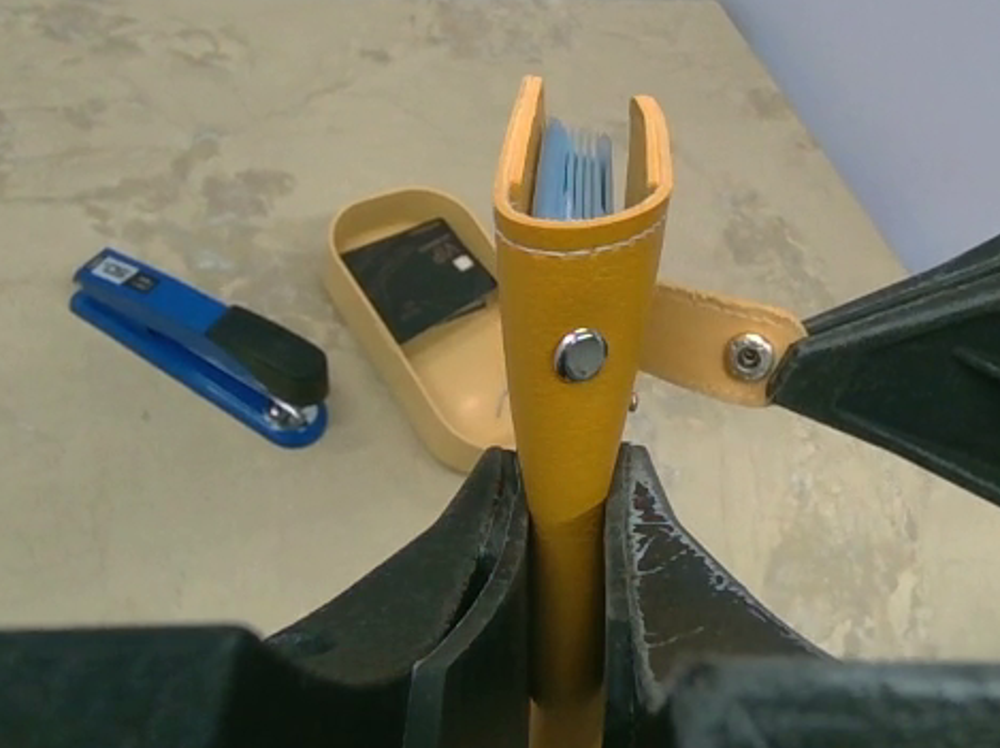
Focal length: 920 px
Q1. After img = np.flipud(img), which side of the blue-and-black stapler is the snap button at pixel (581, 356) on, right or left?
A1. right

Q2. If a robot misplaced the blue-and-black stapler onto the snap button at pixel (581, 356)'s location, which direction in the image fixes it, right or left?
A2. left

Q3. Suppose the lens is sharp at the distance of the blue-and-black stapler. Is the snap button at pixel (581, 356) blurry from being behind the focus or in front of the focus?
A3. in front of the focus

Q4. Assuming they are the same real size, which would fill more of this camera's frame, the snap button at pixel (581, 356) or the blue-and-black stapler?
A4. the snap button

